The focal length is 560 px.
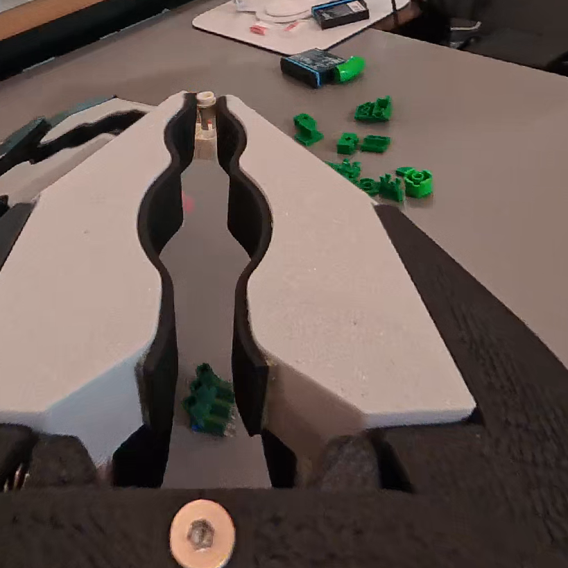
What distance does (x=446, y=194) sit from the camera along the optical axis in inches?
13.78

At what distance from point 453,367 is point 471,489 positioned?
1.5 centimetres

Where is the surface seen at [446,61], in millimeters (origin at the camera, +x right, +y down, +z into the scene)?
(137, -193, 464)

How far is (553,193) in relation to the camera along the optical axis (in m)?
0.338

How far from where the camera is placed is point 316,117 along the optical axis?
1.435ft

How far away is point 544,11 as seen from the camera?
50.5 centimetres

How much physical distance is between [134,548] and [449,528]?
0.028 metres

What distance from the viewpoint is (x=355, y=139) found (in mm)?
394

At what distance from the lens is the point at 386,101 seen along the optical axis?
0.420 metres

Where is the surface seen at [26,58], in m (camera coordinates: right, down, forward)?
(-0.340, -0.298, 0.652)

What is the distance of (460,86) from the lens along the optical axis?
43.4 centimetres

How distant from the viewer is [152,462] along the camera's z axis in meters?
0.258

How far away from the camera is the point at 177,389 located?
0.283m

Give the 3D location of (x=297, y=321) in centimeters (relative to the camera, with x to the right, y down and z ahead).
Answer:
(0.1, 0.4, 7.9)
